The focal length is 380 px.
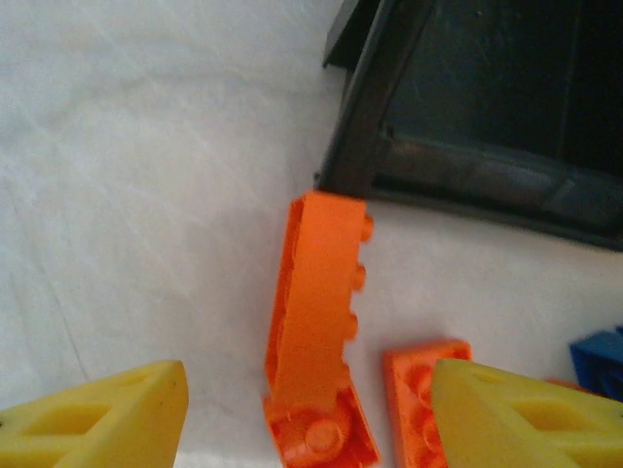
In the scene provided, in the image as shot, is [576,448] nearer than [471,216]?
Yes

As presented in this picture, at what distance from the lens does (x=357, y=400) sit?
0.131 metres

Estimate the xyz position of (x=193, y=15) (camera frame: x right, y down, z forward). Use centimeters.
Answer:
(-4.1, -8.0, 13.8)

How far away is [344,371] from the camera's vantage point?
119 millimetres

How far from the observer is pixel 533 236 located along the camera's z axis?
0.538 feet

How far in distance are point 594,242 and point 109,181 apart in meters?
0.171

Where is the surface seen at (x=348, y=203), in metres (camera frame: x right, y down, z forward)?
(0.013, -0.010, 0.116)

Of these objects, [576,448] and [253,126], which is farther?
[253,126]

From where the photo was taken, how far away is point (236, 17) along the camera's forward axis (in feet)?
0.462

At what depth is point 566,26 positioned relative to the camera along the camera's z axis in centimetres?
16.5

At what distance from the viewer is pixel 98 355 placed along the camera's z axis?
131 mm

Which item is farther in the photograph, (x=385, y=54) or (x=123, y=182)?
(x=123, y=182)

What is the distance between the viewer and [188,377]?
0.136 m

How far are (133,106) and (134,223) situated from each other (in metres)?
0.041

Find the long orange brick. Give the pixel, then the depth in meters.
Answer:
(316,302), 0.115 meters

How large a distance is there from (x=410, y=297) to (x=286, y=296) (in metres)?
0.060

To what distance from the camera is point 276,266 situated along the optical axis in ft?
0.468

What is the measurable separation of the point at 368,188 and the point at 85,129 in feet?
0.324

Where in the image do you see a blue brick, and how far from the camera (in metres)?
(599, 356), 0.155 metres
